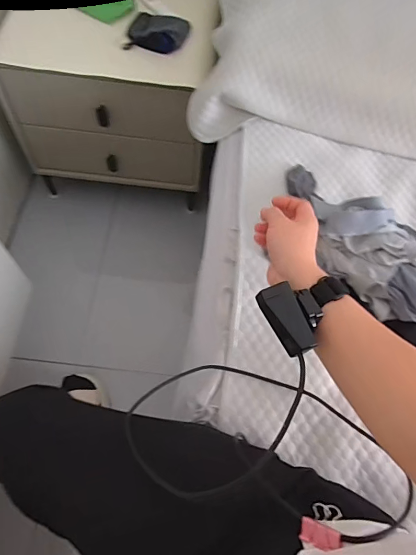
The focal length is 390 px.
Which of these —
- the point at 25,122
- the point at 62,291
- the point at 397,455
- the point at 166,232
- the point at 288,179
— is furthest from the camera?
the point at 166,232

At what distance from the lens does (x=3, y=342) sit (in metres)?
0.70

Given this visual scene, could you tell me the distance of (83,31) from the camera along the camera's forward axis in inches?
33.90

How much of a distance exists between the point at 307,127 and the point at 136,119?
408 mm

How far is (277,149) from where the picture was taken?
0.72 metres

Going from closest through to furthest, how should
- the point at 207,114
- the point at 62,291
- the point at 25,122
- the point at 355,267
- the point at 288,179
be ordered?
the point at 355,267 → the point at 288,179 → the point at 207,114 → the point at 25,122 → the point at 62,291

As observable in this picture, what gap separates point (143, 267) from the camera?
1209 millimetres

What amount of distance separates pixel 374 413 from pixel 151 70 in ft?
2.60

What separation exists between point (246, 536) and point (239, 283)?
325 millimetres

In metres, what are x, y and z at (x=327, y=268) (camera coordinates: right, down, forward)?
(0.180, -0.013, 0.587)

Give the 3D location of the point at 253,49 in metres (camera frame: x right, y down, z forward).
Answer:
(0.080, -0.404, 0.693)

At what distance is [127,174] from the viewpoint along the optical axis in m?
1.09

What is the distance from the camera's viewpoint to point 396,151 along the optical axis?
2.431ft

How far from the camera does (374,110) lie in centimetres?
72.1

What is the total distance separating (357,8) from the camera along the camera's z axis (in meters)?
0.75

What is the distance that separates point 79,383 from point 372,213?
2.530ft

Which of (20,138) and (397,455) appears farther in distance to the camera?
(20,138)

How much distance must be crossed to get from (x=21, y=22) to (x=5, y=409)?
819 millimetres

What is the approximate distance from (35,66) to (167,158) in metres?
0.38

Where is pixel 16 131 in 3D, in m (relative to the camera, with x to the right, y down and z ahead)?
(-0.478, -0.365, 0.980)

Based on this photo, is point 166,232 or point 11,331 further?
point 166,232

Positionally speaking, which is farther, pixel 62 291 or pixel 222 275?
pixel 62 291

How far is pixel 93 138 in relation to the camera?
1.01 m
